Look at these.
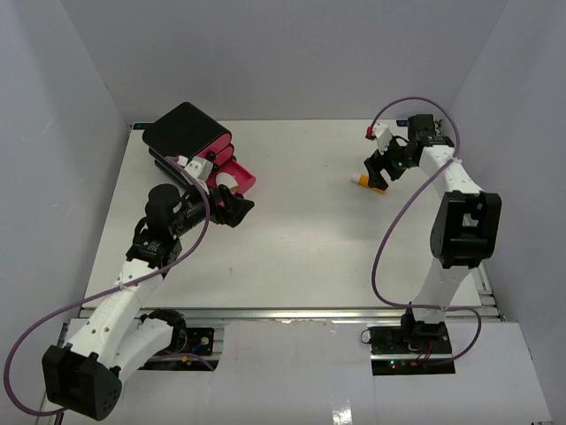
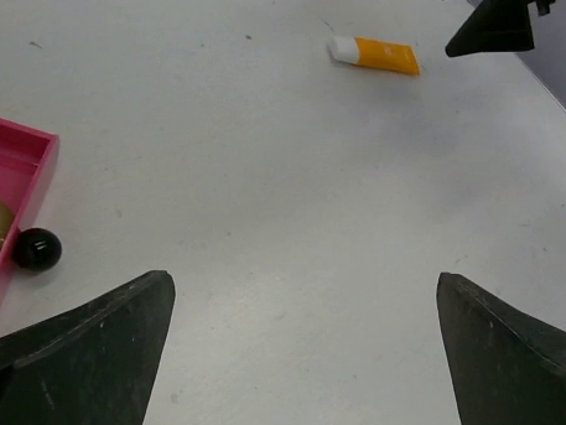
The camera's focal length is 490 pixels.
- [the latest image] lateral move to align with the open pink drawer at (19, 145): Left 0.223m
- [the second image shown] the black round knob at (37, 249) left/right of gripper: Left
